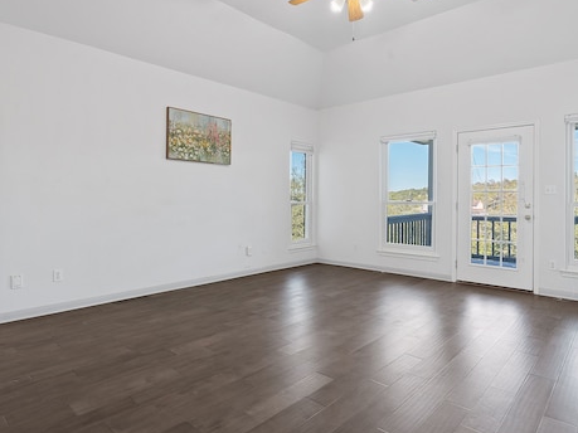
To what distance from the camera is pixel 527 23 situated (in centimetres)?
411

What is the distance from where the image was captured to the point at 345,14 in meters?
4.65

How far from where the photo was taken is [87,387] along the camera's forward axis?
2.51 metres

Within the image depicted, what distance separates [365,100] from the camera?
626 cm

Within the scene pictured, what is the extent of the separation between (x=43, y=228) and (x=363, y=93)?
187 inches

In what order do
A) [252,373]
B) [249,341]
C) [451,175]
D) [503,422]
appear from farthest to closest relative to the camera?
[451,175] > [249,341] > [252,373] > [503,422]

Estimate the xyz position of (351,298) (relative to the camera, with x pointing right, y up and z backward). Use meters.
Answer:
(0.77, -0.99, -4.56)

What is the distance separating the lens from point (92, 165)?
435 centimetres

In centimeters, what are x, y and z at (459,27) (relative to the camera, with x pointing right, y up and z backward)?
(207, 230, -449)

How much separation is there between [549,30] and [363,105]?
2.81 meters

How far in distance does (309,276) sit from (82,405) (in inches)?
155

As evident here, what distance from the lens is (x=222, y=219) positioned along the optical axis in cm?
561

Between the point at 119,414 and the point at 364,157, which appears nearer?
the point at 119,414

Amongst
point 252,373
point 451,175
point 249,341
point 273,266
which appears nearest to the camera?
point 252,373

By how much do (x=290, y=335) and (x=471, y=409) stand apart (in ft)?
5.27

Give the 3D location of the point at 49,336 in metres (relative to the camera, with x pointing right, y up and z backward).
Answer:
(-2.04, -1.03, -3.43)

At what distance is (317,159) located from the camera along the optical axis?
704 centimetres

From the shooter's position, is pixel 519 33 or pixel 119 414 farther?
pixel 519 33

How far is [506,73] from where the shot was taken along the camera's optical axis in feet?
15.6

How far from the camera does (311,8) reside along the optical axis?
4.51 m

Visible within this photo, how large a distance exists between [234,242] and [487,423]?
14.0ft

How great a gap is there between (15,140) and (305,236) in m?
4.42

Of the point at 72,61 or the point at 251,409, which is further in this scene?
the point at 72,61
